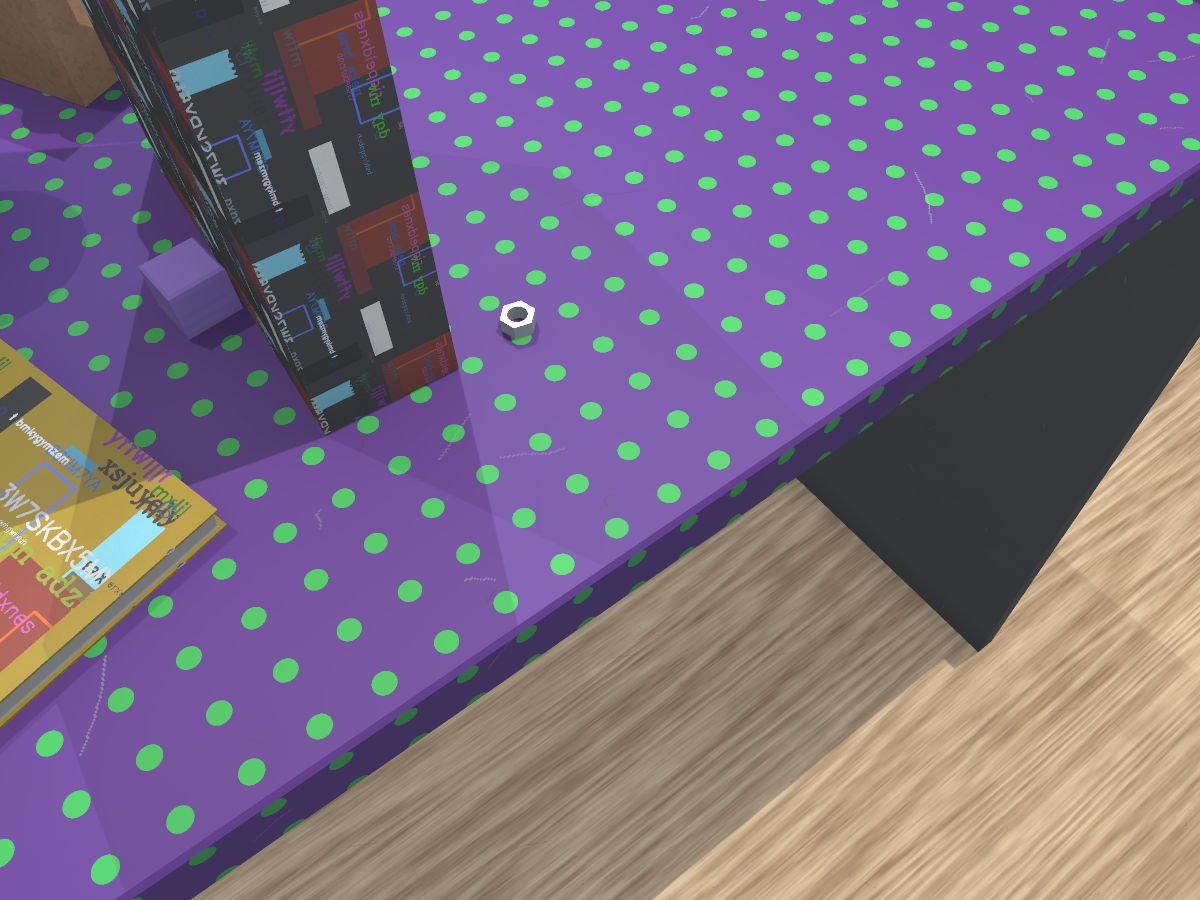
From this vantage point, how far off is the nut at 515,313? 0.411 m
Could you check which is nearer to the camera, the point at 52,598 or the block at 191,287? The point at 52,598
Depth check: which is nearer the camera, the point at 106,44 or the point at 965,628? The point at 106,44
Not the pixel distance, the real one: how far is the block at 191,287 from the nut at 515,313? 0.125 m
